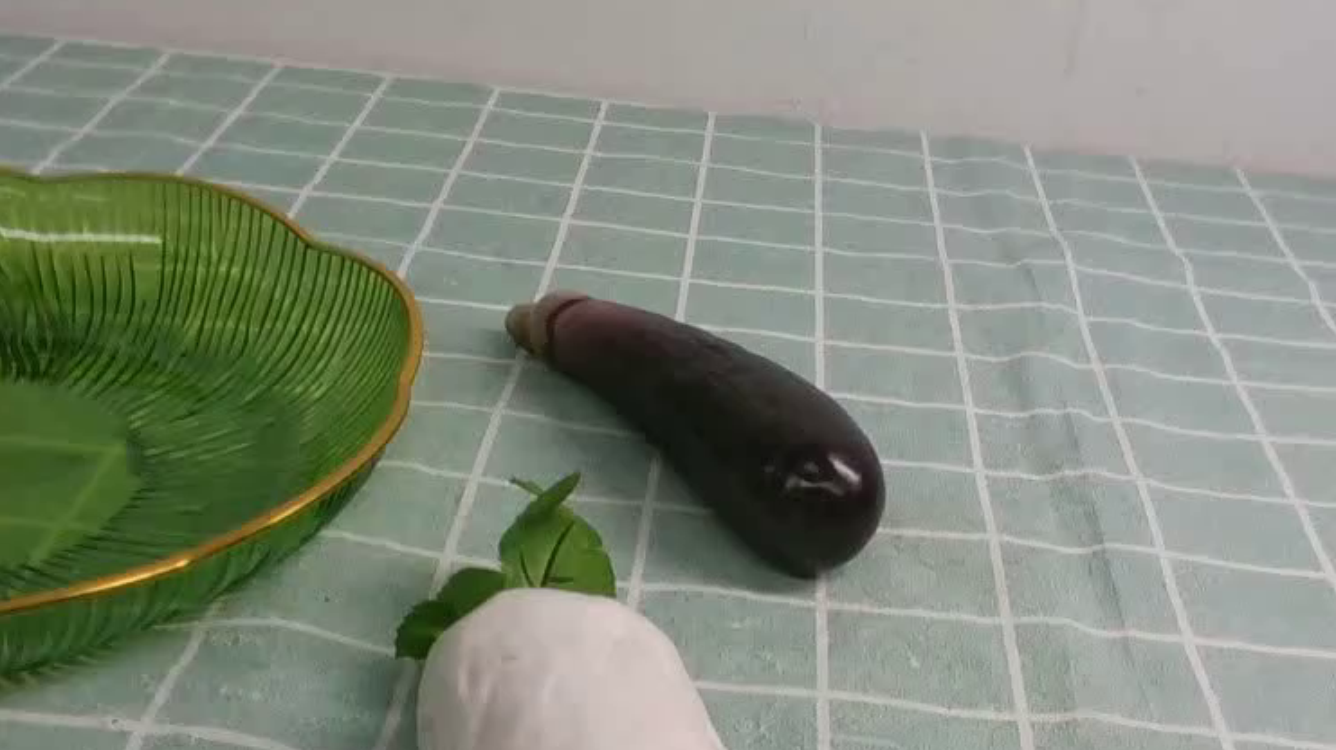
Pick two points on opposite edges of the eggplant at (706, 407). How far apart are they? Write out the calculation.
True size ≈ 3.8 cm
Opposite edges: (662, 457), (754, 353)
Size in pixels = sqrt((754 - 662)^2 + (457 - 353)^2) = 139 px
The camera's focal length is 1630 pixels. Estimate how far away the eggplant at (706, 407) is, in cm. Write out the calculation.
Depth = focal length * true size / size in pixels = 1630 * 3.8 / 139 = 44.6 cm
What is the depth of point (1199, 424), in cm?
52.0
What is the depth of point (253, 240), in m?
0.493
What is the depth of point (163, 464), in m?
0.436
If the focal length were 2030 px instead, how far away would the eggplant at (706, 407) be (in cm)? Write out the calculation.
Depth = focal length * true size / size in pixels = 2030 * 3.8 / 139 = 55.5 cm
